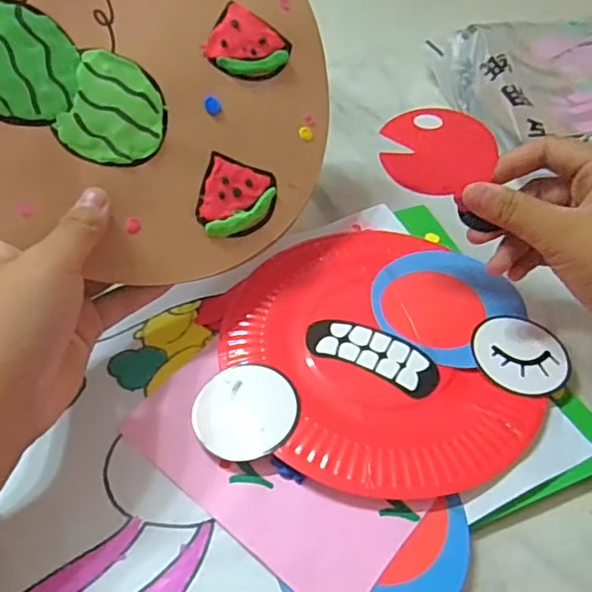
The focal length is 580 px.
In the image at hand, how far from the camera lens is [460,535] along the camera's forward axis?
264mm

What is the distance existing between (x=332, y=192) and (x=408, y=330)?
5.40 inches

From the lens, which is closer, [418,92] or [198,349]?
[198,349]

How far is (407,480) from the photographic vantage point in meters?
0.272

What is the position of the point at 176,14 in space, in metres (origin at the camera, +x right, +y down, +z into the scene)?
(-0.066, -0.157, 0.325)

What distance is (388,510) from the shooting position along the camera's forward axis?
10.64 inches

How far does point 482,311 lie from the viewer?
1.123ft

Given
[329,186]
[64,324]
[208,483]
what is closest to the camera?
[64,324]

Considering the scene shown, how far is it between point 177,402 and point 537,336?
20.8 cm

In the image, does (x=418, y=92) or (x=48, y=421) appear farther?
(x=418, y=92)

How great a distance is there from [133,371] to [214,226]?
0.093 meters

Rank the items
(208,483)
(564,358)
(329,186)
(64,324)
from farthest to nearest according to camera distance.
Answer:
(329,186) > (564,358) > (208,483) > (64,324)

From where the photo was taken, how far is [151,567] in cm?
25.9

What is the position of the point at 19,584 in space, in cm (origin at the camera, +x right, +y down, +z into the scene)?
(-12.2, 12.7, 25.5)

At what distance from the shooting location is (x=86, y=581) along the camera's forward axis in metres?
0.256

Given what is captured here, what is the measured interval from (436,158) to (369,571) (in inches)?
8.42

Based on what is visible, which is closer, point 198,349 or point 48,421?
point 48,421

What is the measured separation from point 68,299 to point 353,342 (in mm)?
153

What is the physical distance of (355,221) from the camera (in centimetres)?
39.6

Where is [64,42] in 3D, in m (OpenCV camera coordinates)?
(-0.115, -0.126, 0.290)

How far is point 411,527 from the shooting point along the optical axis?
0.266 meters

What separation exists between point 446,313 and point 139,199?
18.5 centimetres

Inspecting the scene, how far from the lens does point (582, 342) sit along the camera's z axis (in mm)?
338
